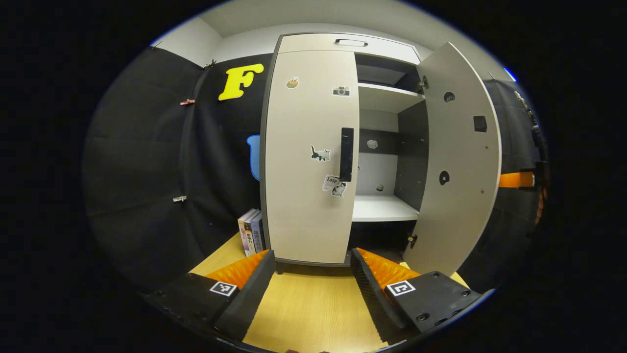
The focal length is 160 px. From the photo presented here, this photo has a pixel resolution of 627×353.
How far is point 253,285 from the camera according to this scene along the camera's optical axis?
0.079 m

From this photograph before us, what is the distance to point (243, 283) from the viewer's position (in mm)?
79

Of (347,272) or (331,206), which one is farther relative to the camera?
(347,272)

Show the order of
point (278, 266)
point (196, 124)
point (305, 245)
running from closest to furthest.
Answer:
point (305, 245) < point (278, 266) < point (196, 124)

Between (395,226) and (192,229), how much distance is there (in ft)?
4.065

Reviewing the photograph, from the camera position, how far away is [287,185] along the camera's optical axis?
0.436 meters

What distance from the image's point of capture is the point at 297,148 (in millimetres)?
413

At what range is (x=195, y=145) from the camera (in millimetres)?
791

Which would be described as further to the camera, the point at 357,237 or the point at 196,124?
the point at 196,124

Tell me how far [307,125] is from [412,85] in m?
0.461

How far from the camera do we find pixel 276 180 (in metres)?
0.436

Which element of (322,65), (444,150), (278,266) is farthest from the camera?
(278,266)

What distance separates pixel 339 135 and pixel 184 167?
38.40 inches

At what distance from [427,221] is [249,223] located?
0.645 metres

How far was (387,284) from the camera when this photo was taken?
0.073 metres

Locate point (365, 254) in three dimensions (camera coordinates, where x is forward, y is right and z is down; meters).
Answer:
(0.127, 0.050, 0.082)

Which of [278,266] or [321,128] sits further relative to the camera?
[278,266]

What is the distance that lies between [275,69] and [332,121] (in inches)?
11.19

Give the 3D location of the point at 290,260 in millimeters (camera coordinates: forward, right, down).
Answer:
(494, -80, 337)

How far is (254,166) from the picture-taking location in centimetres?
85.1

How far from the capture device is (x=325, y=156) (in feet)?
1.339

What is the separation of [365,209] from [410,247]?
247mm

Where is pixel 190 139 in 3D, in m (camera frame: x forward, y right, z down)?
(0.764, -0.794, -0.285)
